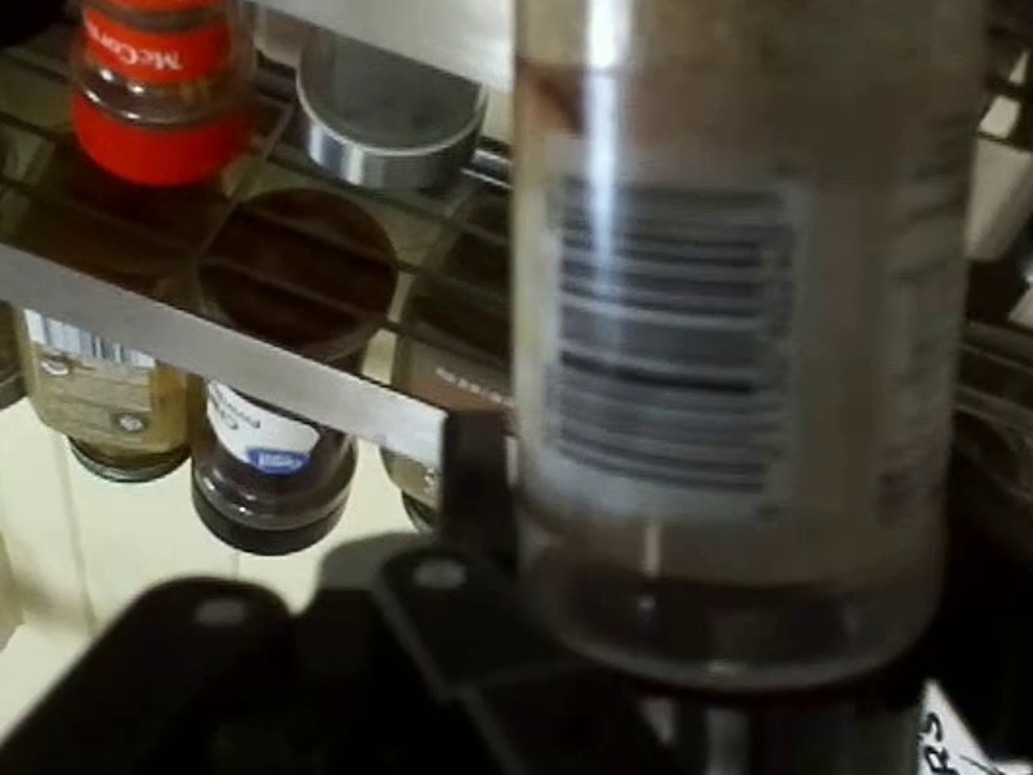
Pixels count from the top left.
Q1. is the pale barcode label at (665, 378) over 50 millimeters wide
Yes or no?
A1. no

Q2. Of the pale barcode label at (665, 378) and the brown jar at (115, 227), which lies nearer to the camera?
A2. pale barcode label

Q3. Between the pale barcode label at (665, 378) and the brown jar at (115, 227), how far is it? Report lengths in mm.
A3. 253

